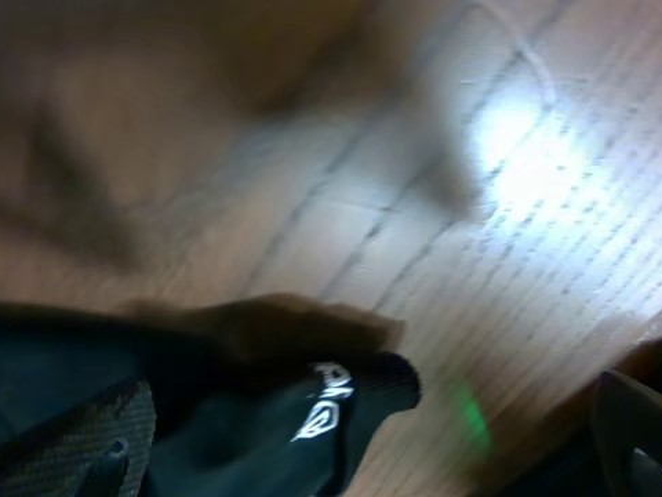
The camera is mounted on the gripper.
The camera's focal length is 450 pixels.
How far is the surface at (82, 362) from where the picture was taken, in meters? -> Somewhere near 0.129 m.
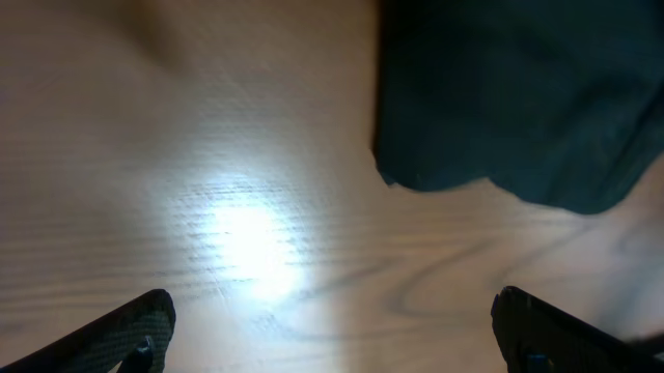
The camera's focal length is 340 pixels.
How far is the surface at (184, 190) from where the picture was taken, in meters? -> Somewhere near 0.175 m.
